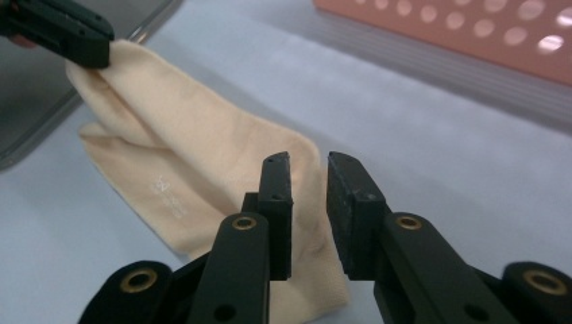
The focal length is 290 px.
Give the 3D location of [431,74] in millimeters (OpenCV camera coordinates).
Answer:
(89, -53, 177)

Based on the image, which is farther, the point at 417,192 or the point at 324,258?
the point at 417,192

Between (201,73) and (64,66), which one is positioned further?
(64,66)

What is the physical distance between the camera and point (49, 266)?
0.174 metres

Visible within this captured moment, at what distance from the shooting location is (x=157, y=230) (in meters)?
0.164

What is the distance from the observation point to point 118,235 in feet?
0.572

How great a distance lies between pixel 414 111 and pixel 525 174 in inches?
2.42

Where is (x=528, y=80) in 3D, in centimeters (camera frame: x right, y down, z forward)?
(13.5, -4.6, 16.2)

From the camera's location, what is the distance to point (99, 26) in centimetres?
15.8

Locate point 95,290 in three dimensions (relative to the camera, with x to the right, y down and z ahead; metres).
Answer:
(-0.106, 0.072, 0.162)

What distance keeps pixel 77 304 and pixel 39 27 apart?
0.147 metres

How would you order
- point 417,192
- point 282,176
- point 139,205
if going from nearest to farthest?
point 282,176, point 417,192, point 139,205

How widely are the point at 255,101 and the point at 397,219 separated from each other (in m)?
0.145

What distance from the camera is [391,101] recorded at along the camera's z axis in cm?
17.5

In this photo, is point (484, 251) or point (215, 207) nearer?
point (484, 251)

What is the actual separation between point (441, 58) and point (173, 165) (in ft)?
0.582

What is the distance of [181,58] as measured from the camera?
0.764 feet

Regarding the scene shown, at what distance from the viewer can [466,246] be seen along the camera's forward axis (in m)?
0.134

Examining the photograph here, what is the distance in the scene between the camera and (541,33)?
14.0 centimetres

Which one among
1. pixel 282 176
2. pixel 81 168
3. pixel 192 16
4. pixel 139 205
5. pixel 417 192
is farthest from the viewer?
pixel 192 16

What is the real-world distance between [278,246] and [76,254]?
0.163m

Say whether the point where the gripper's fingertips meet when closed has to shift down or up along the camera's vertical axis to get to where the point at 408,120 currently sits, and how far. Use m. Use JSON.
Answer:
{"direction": "up", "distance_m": 0.032}

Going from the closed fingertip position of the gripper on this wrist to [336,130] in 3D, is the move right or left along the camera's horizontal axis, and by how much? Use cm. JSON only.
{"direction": "right", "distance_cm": 2.2}

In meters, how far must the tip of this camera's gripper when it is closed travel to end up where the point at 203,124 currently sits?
0.079

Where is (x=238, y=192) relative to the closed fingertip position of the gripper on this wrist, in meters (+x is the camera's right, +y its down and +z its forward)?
(-0.032, 0.006, 0.031)

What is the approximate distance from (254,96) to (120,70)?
0.081 meters

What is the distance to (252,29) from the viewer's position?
9.08 inches
